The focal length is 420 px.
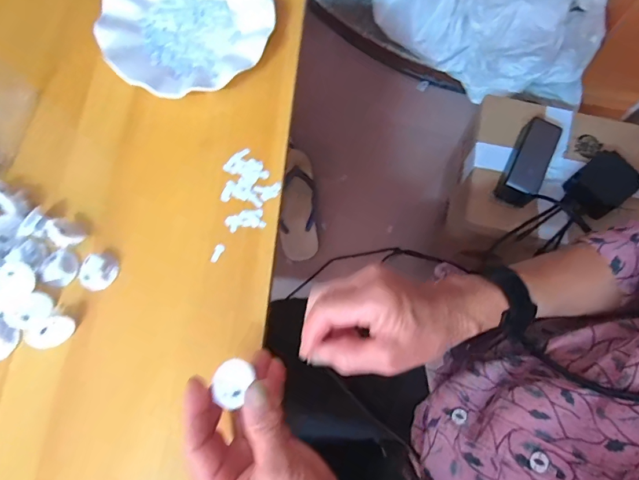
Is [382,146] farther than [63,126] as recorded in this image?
Yes

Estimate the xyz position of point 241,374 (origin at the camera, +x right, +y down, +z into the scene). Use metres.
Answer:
(-0.055, 0.098, 0.326)

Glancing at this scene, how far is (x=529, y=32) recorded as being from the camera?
28.24 inches

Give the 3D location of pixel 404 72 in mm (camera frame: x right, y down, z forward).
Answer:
(222, -431, 1025)

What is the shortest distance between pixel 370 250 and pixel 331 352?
0.64m

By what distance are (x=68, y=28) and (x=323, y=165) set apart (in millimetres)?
549

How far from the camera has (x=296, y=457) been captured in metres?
0.31

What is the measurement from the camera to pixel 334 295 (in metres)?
0.31

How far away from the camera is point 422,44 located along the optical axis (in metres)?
0.84

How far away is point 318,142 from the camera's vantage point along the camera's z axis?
956mm

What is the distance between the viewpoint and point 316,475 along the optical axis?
0.31m

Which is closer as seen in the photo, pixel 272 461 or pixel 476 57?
pixel 272 461

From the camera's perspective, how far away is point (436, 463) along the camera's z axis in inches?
14.56

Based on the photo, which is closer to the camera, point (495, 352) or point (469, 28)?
point (495, 352)

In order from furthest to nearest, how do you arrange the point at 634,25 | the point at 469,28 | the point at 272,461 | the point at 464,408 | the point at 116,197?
1. the point at 634,25
2. the point at 469,28
3. the point at 116,197
4. the point at 464,408
5. the point at 272,461

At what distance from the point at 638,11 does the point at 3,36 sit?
3.650ft

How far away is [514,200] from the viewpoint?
60.9 centimetres

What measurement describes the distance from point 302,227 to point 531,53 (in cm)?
57.8

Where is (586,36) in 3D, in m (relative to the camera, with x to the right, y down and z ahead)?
(0.491, -0.374, 0.695)

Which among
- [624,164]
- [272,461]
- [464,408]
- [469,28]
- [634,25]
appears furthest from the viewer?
[634,25]

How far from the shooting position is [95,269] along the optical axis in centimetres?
41.4

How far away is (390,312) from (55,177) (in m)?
0.36

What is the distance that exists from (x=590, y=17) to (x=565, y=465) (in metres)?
0.74
